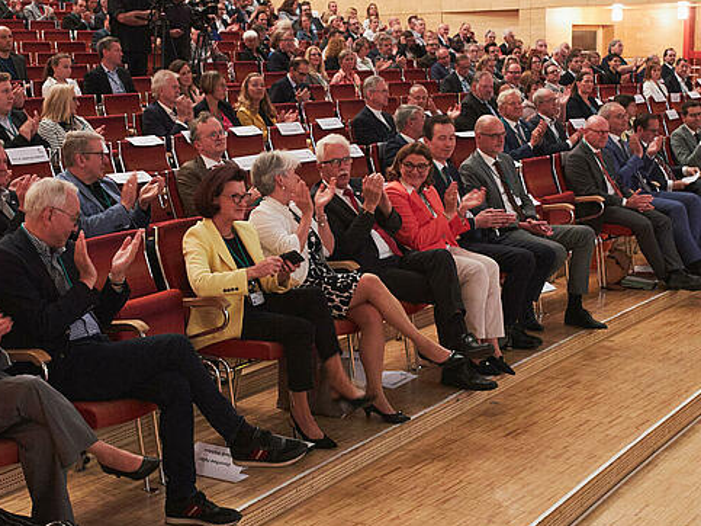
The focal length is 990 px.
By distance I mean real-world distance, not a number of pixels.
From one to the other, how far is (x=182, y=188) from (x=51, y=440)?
6.25ft

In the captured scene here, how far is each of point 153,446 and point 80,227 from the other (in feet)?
2.74

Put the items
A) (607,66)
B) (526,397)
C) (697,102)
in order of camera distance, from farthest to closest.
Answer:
(607,66) > (697,102) > (526,397)

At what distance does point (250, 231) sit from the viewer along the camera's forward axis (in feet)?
11.4

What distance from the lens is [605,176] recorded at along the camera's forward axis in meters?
5.55

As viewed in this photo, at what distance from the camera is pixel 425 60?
1075 cm

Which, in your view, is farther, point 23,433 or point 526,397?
point 526,397

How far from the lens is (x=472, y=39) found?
517 inches

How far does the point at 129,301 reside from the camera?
3.23 meters

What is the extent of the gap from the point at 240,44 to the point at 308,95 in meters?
3.91

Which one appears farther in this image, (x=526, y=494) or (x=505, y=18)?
(x=505, y=18)

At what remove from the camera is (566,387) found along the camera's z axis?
13.4 feet

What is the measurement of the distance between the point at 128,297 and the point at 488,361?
1703 mm

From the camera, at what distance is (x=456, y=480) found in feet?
10.3

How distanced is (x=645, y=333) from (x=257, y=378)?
2.06 metres

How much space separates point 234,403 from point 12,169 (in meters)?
1.60

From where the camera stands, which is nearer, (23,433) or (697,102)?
(23,433)

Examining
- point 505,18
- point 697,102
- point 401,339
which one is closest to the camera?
point 401,339

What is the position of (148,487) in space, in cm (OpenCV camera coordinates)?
(-61, 68, 300)

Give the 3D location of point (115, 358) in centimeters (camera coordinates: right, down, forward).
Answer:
(-66, 27, 278)

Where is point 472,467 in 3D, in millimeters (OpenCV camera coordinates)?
(400, 670, 3255)

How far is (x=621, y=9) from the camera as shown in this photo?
16.5 metres

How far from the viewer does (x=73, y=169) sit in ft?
11.9
